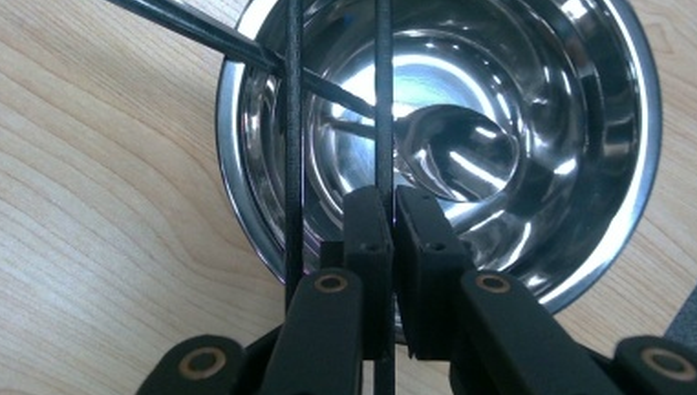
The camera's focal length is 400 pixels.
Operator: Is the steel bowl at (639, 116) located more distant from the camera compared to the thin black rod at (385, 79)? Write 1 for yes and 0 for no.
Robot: 1
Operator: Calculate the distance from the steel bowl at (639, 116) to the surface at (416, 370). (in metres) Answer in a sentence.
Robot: Between the steel bowl at (639, 116) and the surface at (416, 370), the distance is 0.128 m.
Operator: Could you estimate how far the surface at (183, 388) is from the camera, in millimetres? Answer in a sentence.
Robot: In this image, the depth of the surface at (183, 388) is roughly 51 mm.
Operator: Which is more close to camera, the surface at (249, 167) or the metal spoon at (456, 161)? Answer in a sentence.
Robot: In this photo, of the surface at (249, 167) and the metal spoon at (456, 161), the one closer to the camera is the surface at (249, 167).
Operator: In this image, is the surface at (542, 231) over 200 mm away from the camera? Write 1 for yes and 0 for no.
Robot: 0
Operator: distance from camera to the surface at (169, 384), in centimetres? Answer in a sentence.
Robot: The surface at (169, 384) is at a depth of 5.2 cm.
